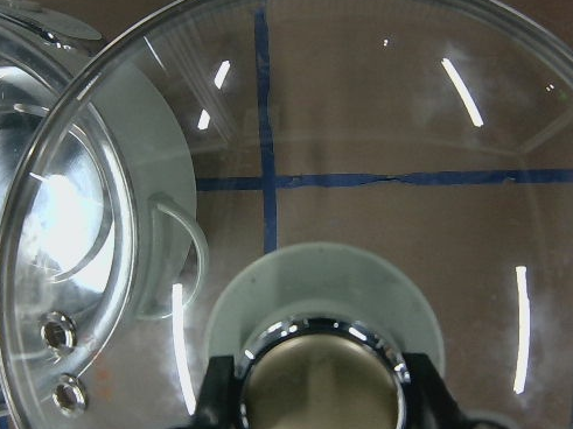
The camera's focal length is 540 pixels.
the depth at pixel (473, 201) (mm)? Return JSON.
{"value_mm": 395}
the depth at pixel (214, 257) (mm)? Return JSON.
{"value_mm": 426}
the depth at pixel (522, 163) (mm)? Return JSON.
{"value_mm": 386}
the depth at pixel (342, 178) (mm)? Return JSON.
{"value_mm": 402}
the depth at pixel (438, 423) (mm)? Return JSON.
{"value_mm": 123}
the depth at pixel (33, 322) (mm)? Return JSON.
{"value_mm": 210}
